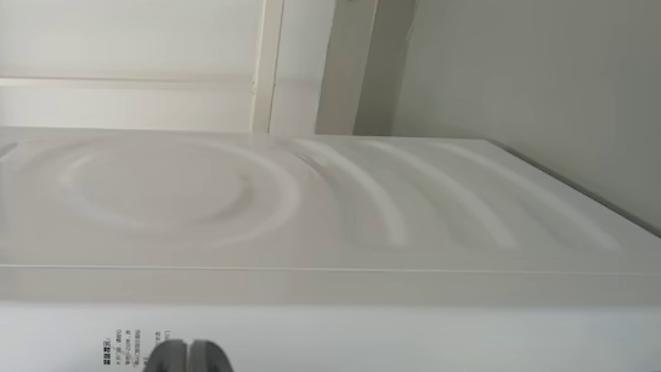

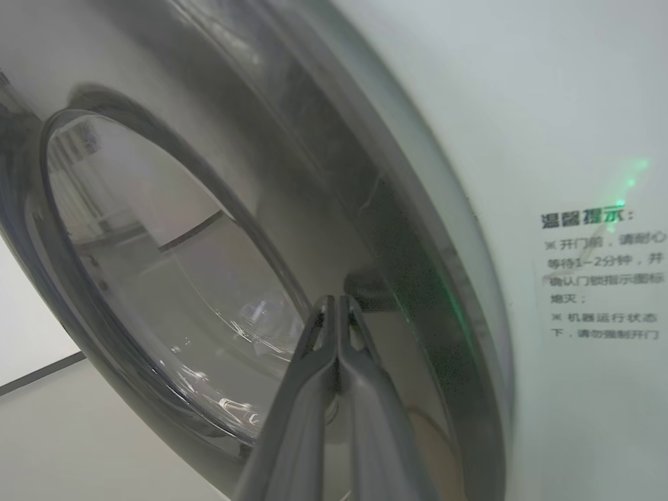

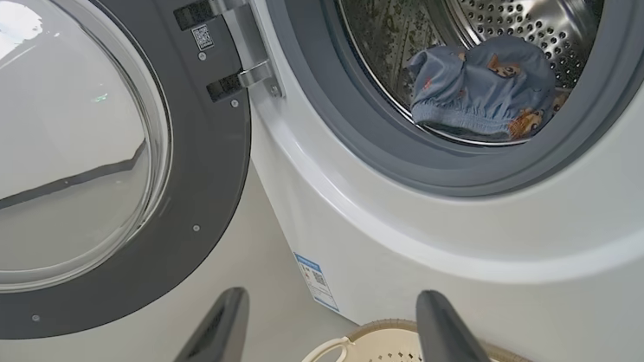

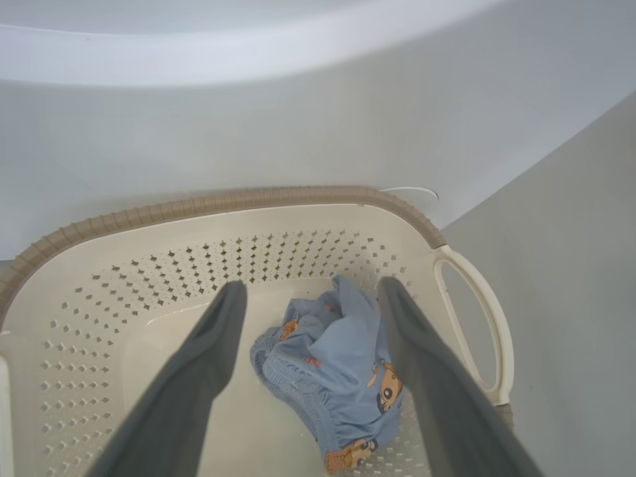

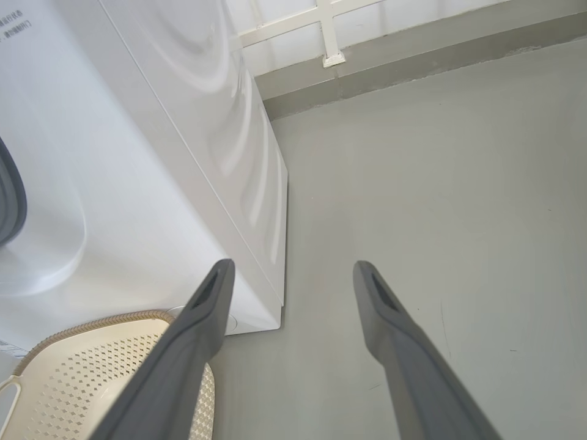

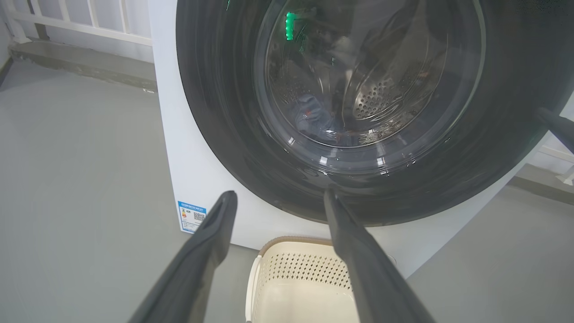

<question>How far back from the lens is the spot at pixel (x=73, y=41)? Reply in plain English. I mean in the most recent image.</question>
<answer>The distance between the lens and the spot at pixel (x=73, y=41) is 103.9 cm.</answer>
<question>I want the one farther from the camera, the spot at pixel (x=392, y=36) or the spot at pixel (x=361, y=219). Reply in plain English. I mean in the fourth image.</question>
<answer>Depth comparison of the spot at pixel (x=392, y=36) and the spot at pixel (x=361, y=219): the farther is the spot at pixel (x=361, y=219).</answer>
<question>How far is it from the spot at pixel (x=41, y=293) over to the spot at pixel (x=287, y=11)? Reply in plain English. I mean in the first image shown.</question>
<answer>The vector from the spot at pixel (x=41, y=293) to the spot at pixel (x=287, y=11) has a length of 88.2 cm.</answer>
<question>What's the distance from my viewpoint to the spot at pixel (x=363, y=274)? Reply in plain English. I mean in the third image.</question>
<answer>The estimated depth of the spot at pixel (x=363, y=274) from the camera is 50.7 cm.</answer>
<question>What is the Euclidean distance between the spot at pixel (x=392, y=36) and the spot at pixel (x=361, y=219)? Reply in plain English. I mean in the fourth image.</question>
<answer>The direct distance between the spot at pixel (x=392, y=36) and the spot at pixel (x=361, y=219) works out to 14.6 cm.</answer>
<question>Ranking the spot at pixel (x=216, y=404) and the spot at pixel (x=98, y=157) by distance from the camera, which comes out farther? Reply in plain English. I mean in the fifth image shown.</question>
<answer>Of the pair the spot at pixel (x=216, y=404) and the spot at pixel (x=98, y=157), the one farther out is the spot at pixel (x=216, y=404).</answer>
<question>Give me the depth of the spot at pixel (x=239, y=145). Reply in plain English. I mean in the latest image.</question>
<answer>The estimated depth of the spot at pixel (x=239, y=145) from the camera is 31.8 cm.</answer>
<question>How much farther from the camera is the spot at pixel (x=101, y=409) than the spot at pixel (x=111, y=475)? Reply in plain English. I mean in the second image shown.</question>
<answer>The depth gap between the spot at pixel (x=111, y=475) and the farther spot at pixel (x=101, y=409) is 19.6 cm.</answer>
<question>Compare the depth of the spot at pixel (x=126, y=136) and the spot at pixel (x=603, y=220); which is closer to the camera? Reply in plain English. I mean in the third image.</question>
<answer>Between the spot at pixel (x=126, y=136) and the spot at pixel (x=603, y=220), the one closer to the camera is the spot at pixel (x=603, y=220).</answer>
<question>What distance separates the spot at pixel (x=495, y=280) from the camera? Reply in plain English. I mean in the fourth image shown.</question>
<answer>In camera coordinates, the spot at pixel (x=495, y=280) has a depth of 39.2 cm.</answer>
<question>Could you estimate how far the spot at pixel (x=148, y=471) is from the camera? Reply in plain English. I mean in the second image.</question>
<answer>The picture puts the spot at pixel (x=148, y=471) at a depth of 70.3 cm.</answer>
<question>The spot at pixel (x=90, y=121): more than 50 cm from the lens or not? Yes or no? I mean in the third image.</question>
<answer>No</answer>
